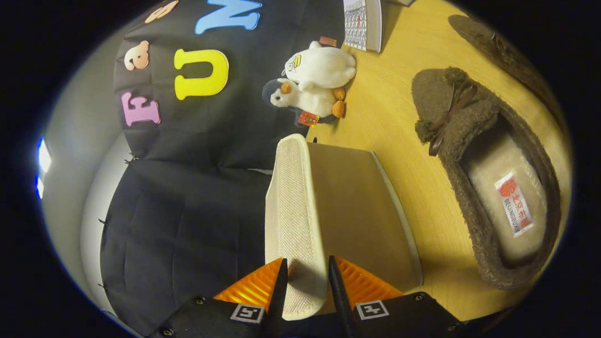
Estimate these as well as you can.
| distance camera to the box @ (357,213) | 19.5 centimetres |
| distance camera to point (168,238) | 66.8 centimetres |
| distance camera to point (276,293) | 8.3 centimetres |
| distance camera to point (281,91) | 44.1 centimetres |
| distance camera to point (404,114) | 25.1 centimetres |
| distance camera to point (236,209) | 90.0 centimetres |
